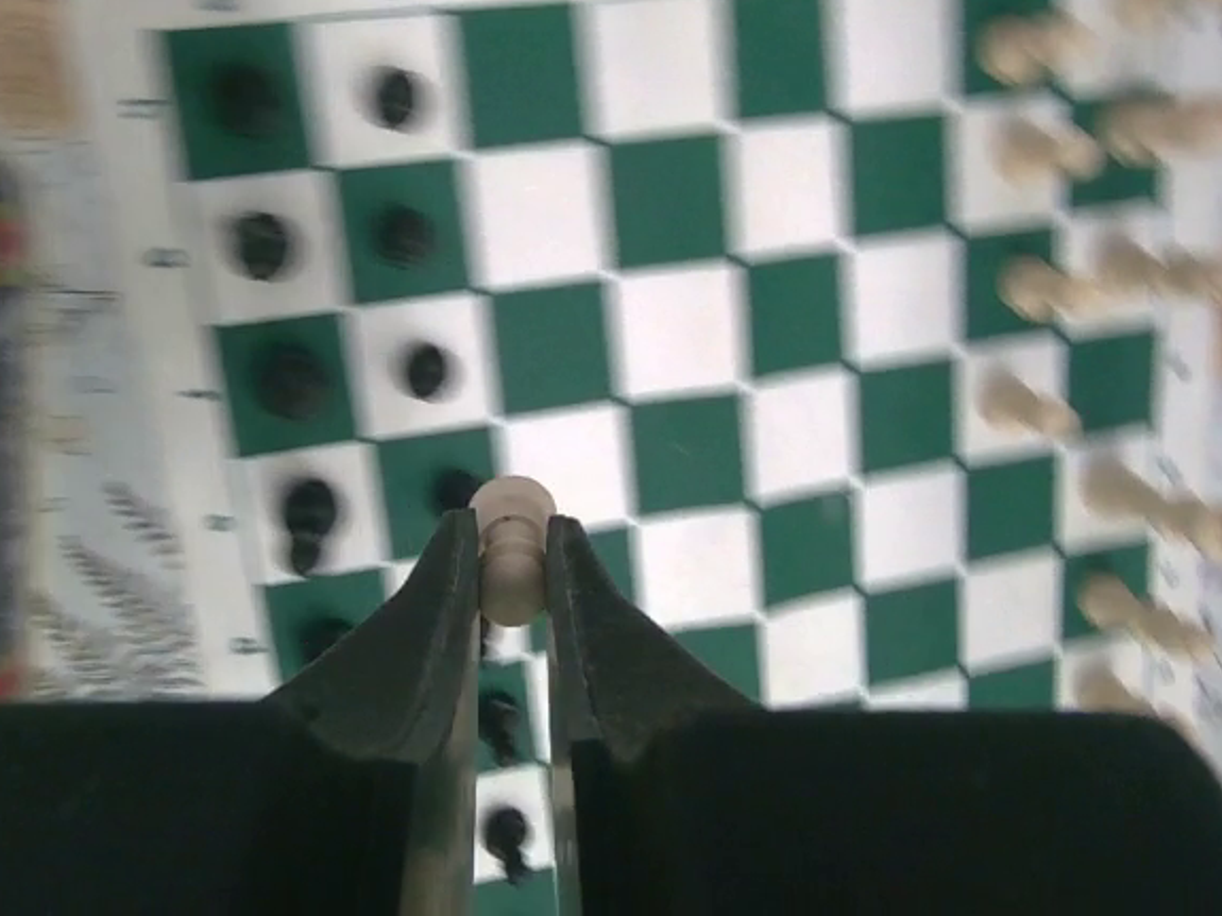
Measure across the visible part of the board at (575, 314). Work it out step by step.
Actual size ~ 32.6 cm
Opposite edges: (129, 322), (1188, 305)
Size in pixels = sqrt((1188 - 129)**2 + (322 - 305)**2) = 1059 px
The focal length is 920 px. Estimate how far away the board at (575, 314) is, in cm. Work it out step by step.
Distance = focal length * actual size / size in pixels = 920 * 32.6 / 1059 = 28.3 cm
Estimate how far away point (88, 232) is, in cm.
23.2
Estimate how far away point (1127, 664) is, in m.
0.322
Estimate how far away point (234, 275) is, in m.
0.240
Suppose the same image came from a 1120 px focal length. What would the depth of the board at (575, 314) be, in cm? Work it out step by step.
Distance = focal length * actual size / size in pixels = 1120 * 32.6 / 1059 = 34.5 cm
